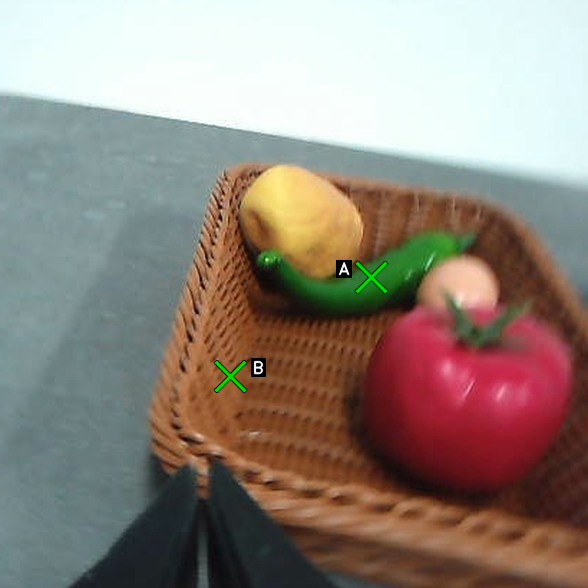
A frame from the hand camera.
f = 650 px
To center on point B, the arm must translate right.
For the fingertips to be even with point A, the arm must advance 26 centimetres.
